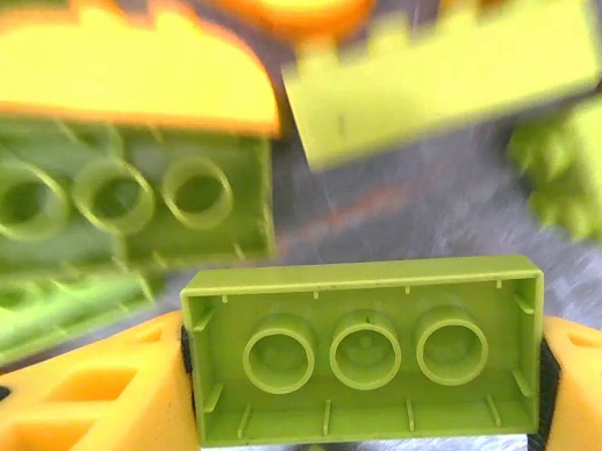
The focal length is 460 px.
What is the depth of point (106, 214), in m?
0.093
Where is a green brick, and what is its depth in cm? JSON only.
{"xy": [420, 346], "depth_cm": 8.1}
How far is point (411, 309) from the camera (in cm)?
8.4
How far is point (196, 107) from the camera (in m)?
0.091
